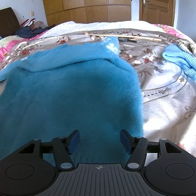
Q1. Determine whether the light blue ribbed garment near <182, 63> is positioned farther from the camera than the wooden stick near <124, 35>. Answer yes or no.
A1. no

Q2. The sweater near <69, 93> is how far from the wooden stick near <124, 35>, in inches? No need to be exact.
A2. ~19 inches

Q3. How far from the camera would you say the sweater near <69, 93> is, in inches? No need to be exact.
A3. 9 inches from the camera.

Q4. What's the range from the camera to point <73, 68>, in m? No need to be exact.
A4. The depth is 0.30 metres.

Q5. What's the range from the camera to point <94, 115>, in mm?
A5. I'd say 192 millimetres.

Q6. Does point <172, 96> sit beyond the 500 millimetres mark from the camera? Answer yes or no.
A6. no

